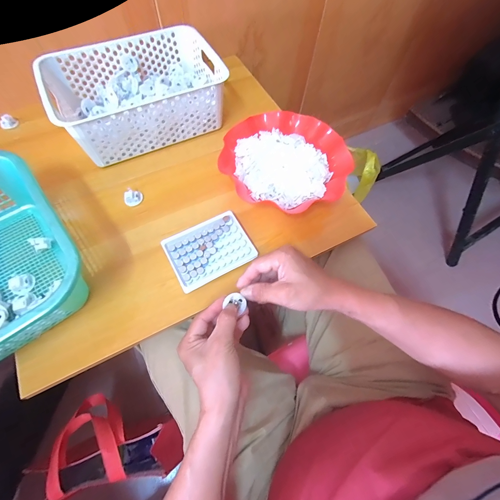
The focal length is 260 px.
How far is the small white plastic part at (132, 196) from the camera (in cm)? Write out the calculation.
Edges: (123, 197), (143, 197)
Actual size ≈ 3.7 cm
Size in the image = 143 − 123 = 20 px
Depth = focal length × actual size ÷ size in the image = 260 × 3.7 ÷ 20 = 48.1 cm
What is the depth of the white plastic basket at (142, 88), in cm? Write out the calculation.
Edges: (49, 120), (224, 62)
Actual size ≈ 36.7 cm
Size in the image = √((224 − 49)² + (120 − 62)²) = 184 px
Depth = focal length × actual size ÷ size in the image = 260 × 36.7 ÷ 184 = 51.9 cm
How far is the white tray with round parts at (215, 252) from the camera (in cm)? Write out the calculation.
Edges: (171, 267), (245, 231)
Actual size ≈ 13.4 cm
Size in the image = √((245 − 171)² + (267 − 231)²) = 82 px
Depth = focal length × actual size ÷ size in the image = 260 × 13.4 ÷ 82 = 42.5 cm
